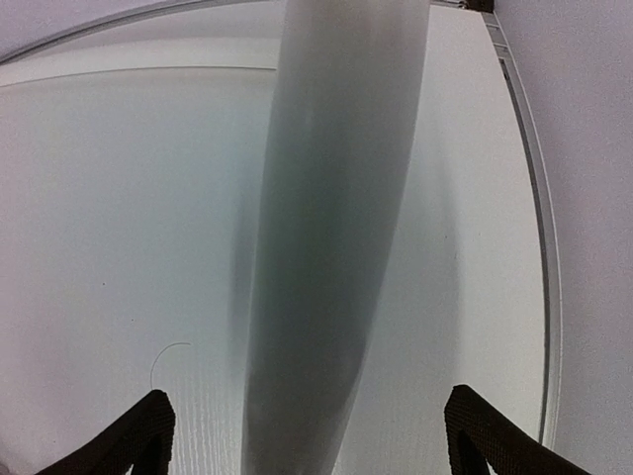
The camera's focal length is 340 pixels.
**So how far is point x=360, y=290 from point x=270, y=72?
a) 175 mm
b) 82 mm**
a)

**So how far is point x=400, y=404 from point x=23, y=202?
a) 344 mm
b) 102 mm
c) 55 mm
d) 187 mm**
a)

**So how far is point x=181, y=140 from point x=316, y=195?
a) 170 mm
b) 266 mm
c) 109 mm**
c)

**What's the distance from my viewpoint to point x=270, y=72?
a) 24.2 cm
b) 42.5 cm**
a)

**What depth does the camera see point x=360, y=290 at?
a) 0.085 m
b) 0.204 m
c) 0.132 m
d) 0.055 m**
b)

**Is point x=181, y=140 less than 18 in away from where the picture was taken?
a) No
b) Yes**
b)

